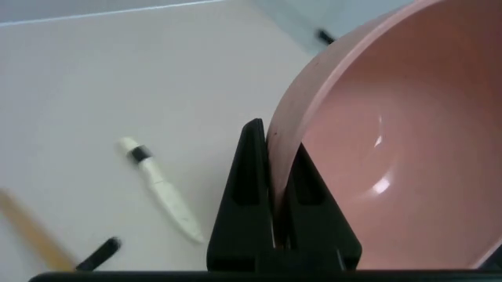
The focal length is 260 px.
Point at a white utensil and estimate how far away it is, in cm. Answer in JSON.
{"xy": [160, 188], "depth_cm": 38.1}
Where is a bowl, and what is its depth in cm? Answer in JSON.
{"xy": [393, 141], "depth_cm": 15.6}
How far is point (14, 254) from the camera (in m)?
0.30
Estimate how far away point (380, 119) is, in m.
0.15
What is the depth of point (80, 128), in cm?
41.7
